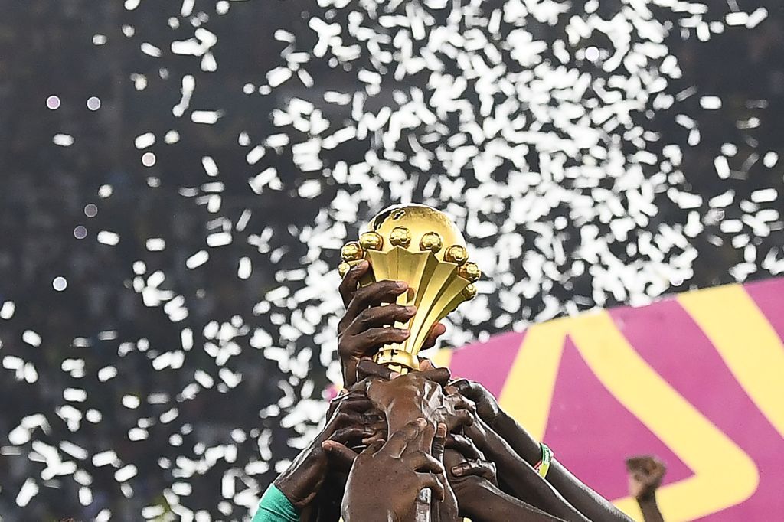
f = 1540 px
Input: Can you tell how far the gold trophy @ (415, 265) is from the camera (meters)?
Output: 2.77 metres
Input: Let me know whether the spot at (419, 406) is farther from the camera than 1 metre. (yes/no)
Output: Yes
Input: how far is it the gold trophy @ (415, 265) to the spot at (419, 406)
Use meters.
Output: 0.32 metres
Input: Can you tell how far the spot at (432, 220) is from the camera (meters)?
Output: 2.81 metres
